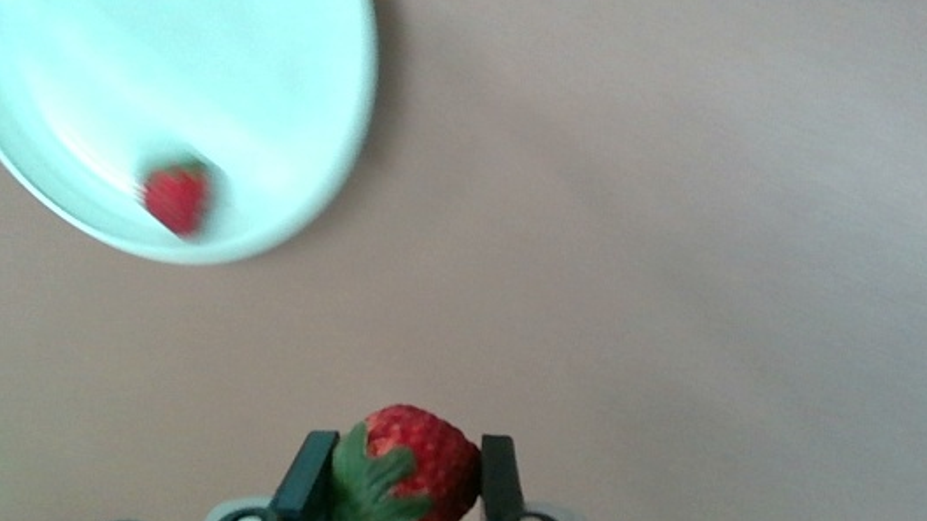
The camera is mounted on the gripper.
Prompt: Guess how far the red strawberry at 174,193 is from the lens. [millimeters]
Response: 299

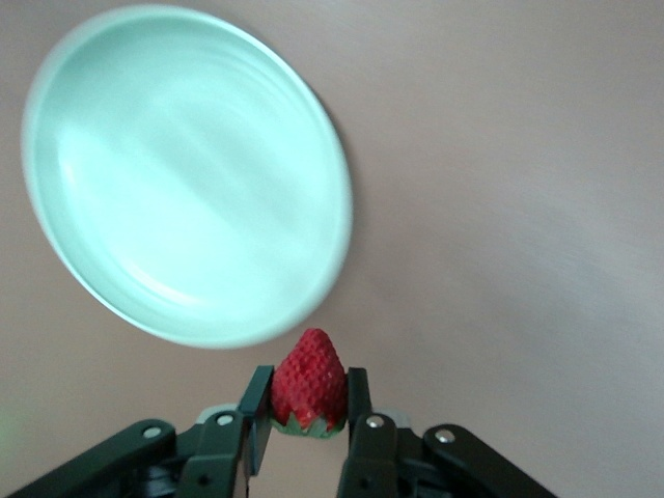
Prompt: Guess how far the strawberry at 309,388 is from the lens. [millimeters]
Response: 137

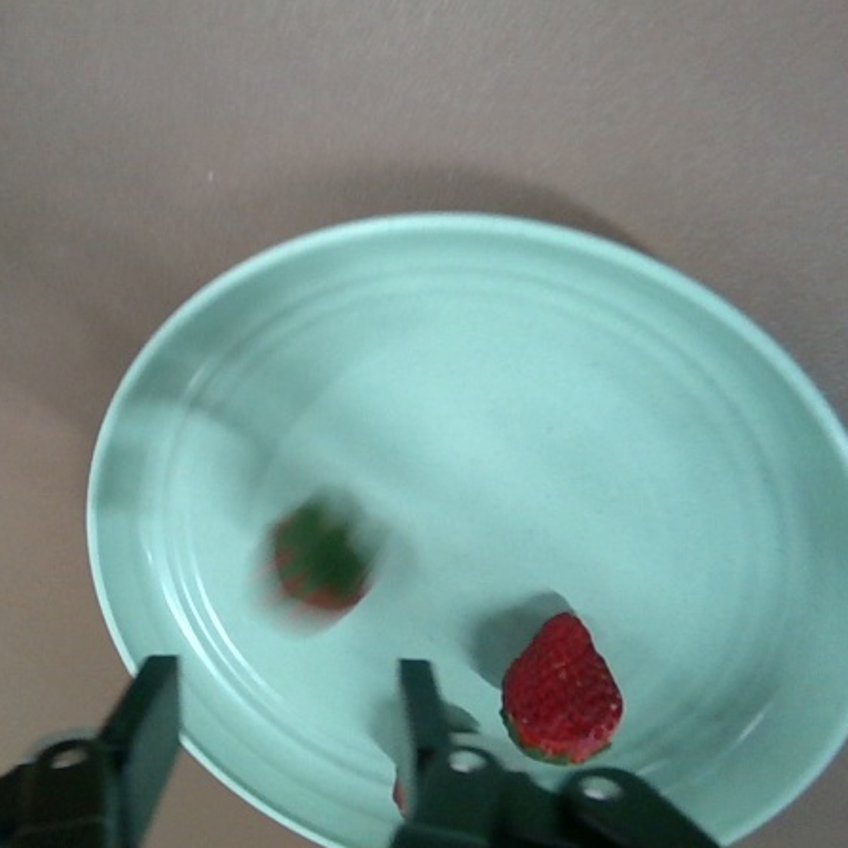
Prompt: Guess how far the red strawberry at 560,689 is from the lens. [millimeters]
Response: 192

